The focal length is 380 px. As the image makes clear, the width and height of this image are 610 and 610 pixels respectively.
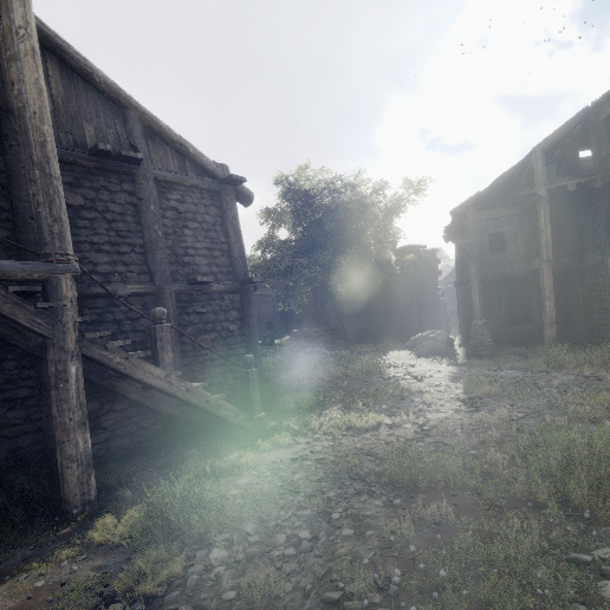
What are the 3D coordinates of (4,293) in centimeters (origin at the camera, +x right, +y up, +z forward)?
(-416, 14, 560)

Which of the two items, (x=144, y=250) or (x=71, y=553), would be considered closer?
(x=71, y=553)

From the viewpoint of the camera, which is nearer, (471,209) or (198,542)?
(198,542)

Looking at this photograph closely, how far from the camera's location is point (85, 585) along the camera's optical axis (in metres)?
4.08

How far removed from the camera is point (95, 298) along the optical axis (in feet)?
27.7

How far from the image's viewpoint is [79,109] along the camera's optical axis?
8.85 metres

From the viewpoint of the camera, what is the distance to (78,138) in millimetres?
8743

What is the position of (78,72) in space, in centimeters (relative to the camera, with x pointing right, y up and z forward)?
(-492, 507, 887)

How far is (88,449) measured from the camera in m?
5.99

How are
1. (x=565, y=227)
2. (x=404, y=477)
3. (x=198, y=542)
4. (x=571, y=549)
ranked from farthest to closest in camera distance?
(x=565, y=227), (x=404, y=477), (x=198, y=542), (x=571, y=549)

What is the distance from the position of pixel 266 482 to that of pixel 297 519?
1103mm

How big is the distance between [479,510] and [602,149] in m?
15.5

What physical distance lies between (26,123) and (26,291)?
258 cm

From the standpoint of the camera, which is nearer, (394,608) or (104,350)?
(394,608)

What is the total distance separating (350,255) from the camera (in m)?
21.5

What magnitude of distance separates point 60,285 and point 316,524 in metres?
5.09

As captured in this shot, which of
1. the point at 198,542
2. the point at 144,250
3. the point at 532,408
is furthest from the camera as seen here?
the point at 144,250

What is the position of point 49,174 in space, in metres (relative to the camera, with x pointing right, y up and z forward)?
(-3.89, 1.98, 6.17)

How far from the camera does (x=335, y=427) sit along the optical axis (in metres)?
8.16

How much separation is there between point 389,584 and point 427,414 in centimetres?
573

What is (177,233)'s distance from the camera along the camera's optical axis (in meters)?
10.0

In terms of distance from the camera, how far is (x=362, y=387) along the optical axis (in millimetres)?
11274

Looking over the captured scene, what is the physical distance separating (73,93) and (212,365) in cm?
688
